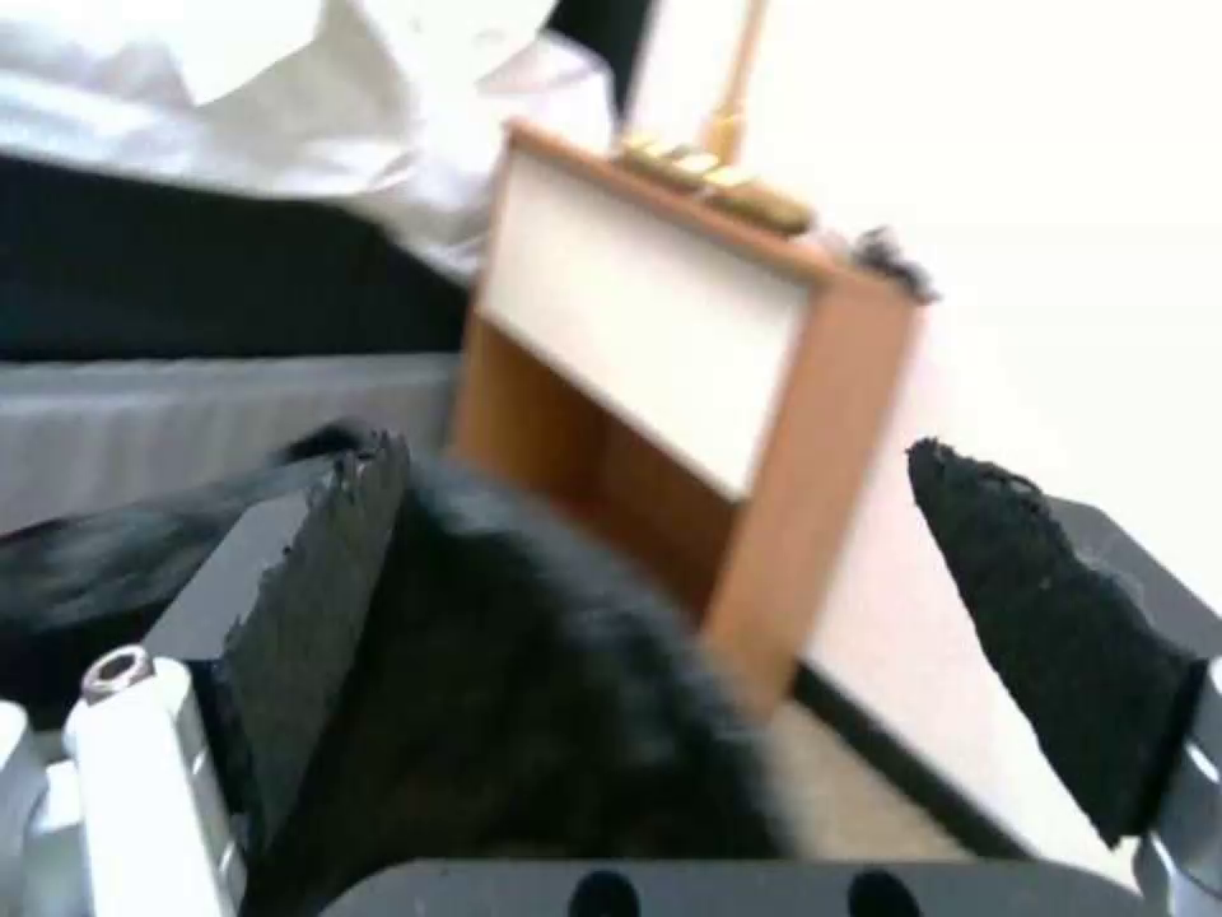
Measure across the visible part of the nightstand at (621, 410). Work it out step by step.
True size ~ 48.6 cm
Edges: (464, 345), (852, 506)
Size in the image = sqrt((852 - 464)**2 + (506 - 345)**2) = 420 px
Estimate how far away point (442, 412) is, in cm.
82.4
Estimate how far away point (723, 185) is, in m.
0.580
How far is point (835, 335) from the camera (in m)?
0.545
